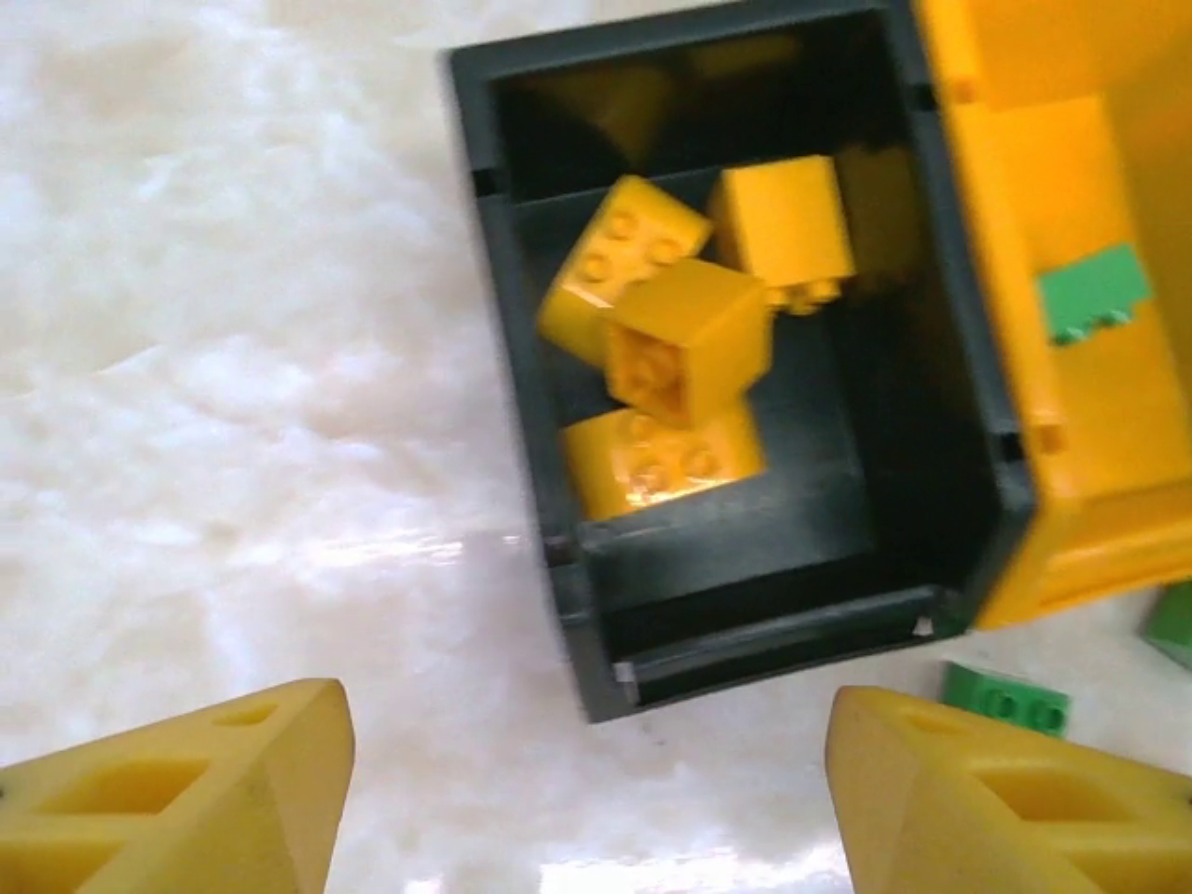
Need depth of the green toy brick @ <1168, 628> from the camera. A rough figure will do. 247 millimetres.
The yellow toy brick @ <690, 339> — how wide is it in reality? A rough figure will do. 50 millimetres.
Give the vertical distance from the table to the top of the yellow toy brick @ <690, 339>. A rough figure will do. 57 millimetres.
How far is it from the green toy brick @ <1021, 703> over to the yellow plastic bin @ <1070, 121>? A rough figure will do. 205 millimetres.
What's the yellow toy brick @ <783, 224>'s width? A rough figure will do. 40 millimetres.
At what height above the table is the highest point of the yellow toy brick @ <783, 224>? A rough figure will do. 35 millimetres.
